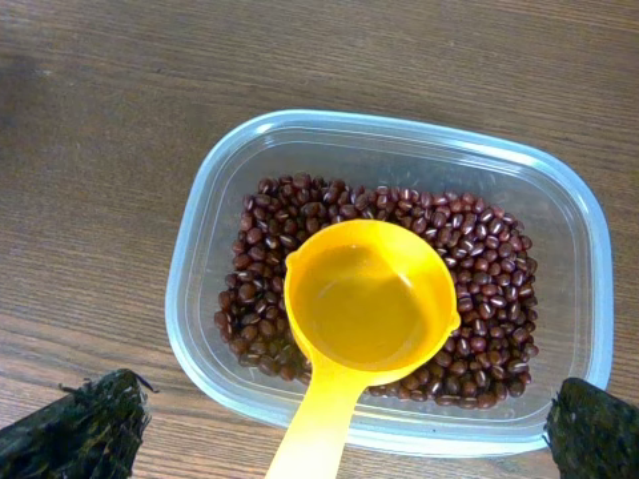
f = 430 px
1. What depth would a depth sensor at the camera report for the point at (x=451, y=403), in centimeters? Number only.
16.8
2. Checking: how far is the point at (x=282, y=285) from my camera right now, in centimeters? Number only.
18.5
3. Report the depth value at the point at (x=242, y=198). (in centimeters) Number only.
18.5
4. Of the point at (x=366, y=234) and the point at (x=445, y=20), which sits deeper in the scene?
point at (x=445, y=20)
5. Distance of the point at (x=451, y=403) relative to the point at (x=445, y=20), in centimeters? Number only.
23.4
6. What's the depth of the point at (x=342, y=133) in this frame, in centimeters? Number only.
17.5
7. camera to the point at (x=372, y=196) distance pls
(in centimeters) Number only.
19.9
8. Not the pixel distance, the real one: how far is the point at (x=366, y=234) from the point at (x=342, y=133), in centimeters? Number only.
4.2
